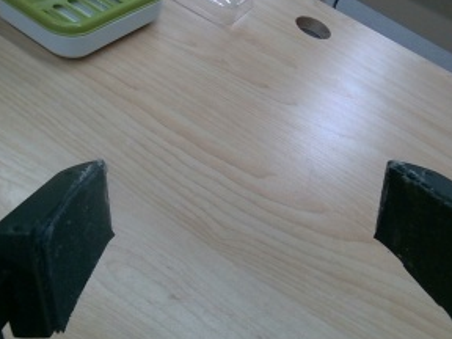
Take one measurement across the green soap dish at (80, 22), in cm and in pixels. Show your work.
Physical size ≈ 12.8 cm
Edges: (3, 18), (156, 18)
Size in pixels = 156 - 3 = 153 px
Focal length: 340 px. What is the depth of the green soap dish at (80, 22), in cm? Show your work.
Depth = focal length × physical size / size in pixels = 340 × 12.8 / 153 = 28.4 cm
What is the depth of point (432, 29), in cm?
159.2
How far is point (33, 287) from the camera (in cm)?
6.5
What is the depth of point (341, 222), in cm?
26.3
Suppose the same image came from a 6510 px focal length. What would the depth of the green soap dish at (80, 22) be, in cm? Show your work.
Depth = focal length × physical size / size in pixels = 6510 × 12.8 / 153 = 544.6 cm
